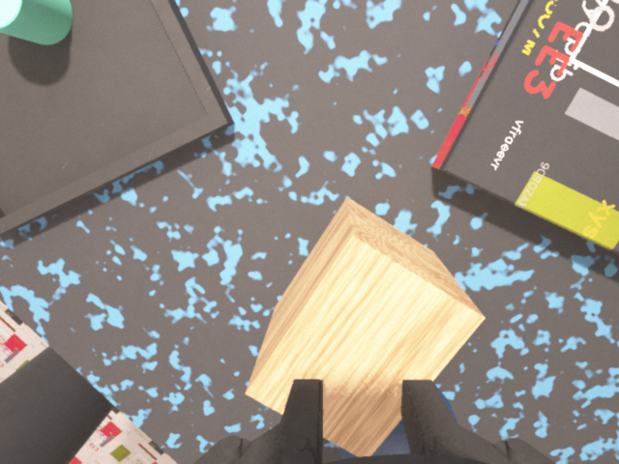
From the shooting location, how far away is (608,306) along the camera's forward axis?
193 millimetres

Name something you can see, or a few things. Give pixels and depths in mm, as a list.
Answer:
- box [604, 121]: 151 mm
- block [363, 327]: 127 mm
- cylinder [21, 17]: 150 mm

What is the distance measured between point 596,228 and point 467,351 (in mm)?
85

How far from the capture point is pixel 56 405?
0.327m

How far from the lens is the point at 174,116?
0.594 ft

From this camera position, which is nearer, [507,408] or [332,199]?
[332,199]

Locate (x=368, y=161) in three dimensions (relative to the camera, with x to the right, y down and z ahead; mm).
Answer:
(28, -33, 183)

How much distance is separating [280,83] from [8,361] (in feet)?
3.657

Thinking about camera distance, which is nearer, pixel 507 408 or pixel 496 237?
pixel 496 237

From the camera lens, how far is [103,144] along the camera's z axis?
0.613 ft

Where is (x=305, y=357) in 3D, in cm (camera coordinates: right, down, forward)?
(-0.1, 4.1, 13.1)

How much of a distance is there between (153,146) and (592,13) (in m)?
0.181

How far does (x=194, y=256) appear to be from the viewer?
0.201m

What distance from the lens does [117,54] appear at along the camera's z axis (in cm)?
17.6

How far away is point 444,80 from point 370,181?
54 mm

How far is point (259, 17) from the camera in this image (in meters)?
0.171

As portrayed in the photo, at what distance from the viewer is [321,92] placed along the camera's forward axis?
17.7 cm
